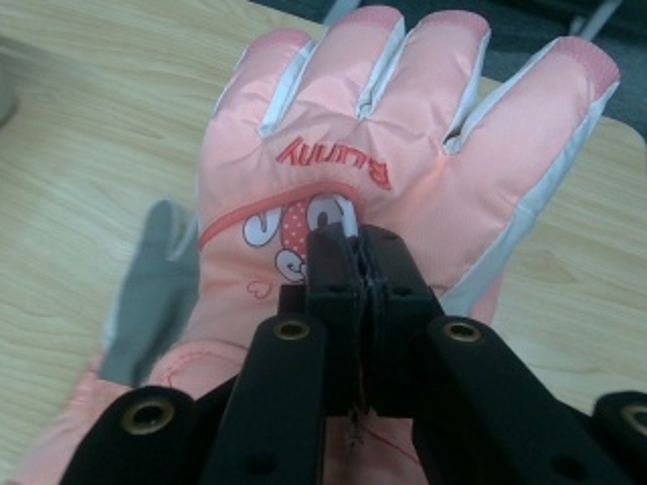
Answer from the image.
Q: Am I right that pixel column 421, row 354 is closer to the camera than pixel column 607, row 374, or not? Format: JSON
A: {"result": true}
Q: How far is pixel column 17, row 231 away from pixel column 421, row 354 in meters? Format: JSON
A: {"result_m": 0.305}
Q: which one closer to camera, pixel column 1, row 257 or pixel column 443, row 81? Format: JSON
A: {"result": "pixel column 443, row 81"}
